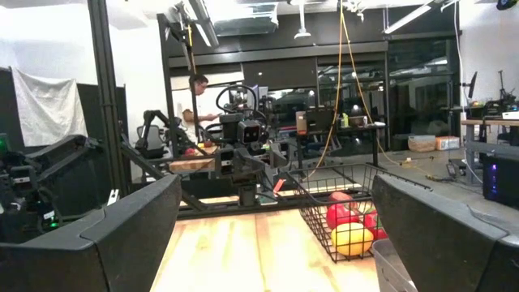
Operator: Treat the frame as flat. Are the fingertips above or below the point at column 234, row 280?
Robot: Above
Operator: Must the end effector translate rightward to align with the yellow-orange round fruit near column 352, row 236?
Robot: Yes
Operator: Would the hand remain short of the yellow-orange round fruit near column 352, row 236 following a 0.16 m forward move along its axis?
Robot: Yes
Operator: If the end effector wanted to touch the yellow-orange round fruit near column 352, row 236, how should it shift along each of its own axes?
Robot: 0.162 m right, then 0.274 m down, then 0.301 m forward
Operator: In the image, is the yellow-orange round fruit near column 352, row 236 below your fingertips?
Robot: Yes
